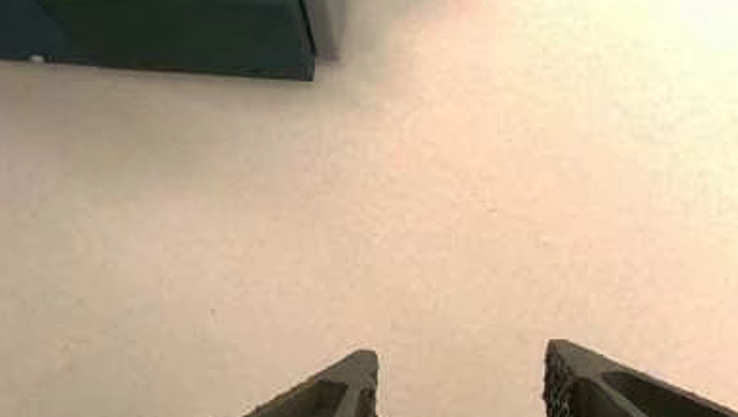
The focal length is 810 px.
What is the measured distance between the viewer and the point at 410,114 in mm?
379

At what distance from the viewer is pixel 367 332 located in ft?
1.175

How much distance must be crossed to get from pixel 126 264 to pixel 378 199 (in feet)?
0.384

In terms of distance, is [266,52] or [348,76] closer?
[266,52]

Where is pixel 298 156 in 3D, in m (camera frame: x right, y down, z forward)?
(-0.032, -0.024, 0.377)

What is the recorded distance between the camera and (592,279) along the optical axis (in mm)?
359

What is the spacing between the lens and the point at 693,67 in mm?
378

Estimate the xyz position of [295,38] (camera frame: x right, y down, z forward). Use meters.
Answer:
(-0.029, -0.069, 0.332)

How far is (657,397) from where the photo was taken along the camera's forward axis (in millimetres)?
108

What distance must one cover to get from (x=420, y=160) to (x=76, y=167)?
6.22 inches

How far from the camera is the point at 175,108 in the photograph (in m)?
0.384

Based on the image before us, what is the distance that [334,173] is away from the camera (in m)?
0.374

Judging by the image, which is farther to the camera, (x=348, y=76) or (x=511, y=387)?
(x=348, y=76)

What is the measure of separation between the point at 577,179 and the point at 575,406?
0.261m

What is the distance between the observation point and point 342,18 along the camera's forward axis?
0.371 meters

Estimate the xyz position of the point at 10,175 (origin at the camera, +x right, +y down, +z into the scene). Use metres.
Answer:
(-0.164, -0.015, 0.381)

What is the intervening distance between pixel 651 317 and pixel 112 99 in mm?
268

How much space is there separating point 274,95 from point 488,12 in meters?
0.110

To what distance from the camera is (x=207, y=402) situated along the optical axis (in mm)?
355

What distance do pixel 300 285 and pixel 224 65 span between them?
103mm

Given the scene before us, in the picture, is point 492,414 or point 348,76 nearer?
point 492,414
